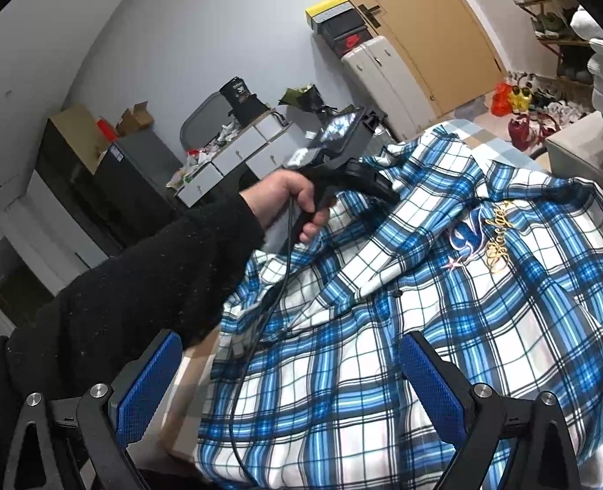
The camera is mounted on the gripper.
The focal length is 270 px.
[INFO] which farther the spot at pixel (x=282, y=335) vs the spot at pixel (x=339, y=363): spot at pixel (x=282, y=335)
[INFO] foreground pick, the spot at pixel (x=205, y=99) vs the spot at pixel (x=279, y=286): spot at pixel (x=279, y=286)
[INFO] closer one (the spot at pixel (x=228, y=440), the spot at pixel (x=264, y=269)): spot at pixel (x=228, y=440)
[INFO] sensor-to-spot at pixel (x=353, y=414) distance (inches): 7.7
[INFO] the spot at pixel (x=264, y=269) to the spot at pixel (x=205, y=99) dist (inches): 72.6
